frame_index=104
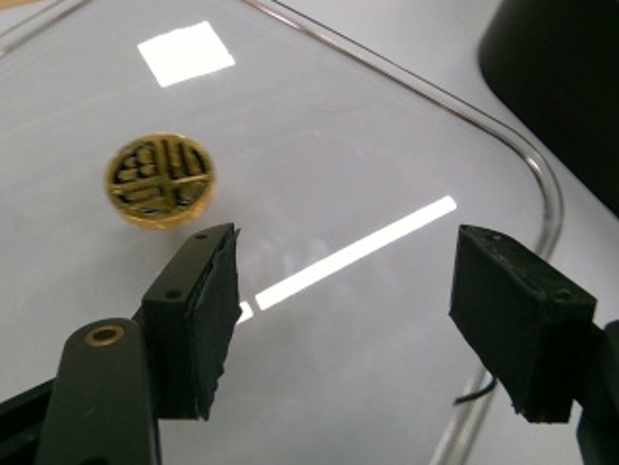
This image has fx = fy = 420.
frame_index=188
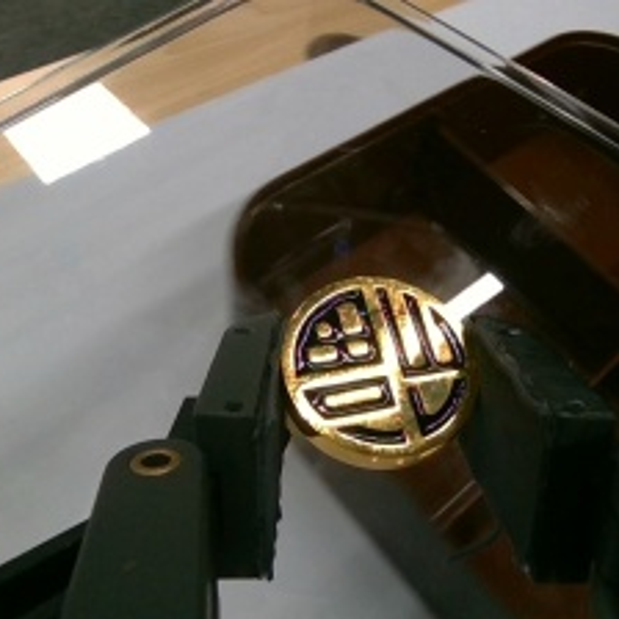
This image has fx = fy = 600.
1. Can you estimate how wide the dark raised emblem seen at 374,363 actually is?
Around 29 mm across.
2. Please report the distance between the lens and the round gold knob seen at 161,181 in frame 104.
Looks like 136 mm.
